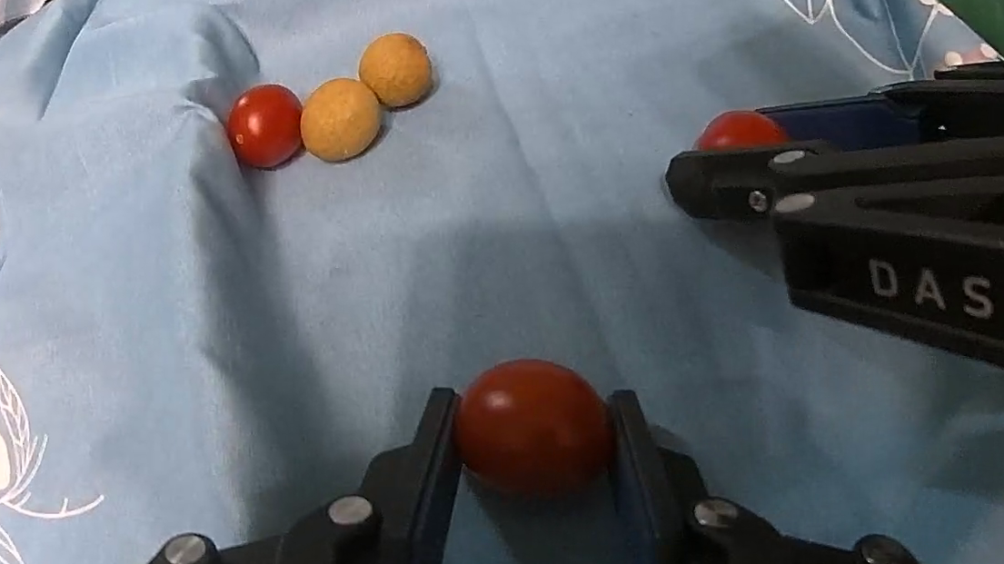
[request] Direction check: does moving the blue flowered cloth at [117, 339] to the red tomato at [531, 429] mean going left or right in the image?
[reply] Right.
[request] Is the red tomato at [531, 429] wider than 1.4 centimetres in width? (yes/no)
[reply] Yes.
